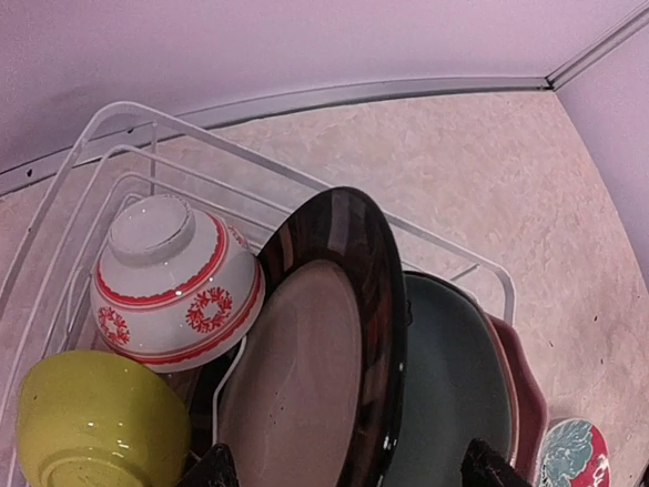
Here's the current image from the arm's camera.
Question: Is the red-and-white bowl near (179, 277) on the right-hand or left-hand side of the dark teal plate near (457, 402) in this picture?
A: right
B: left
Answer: B

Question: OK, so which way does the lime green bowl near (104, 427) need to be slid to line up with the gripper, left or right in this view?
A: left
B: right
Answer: B

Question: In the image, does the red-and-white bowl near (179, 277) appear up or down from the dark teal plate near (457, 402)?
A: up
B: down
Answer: A

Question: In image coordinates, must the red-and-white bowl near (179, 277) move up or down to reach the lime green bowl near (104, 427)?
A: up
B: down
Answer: B

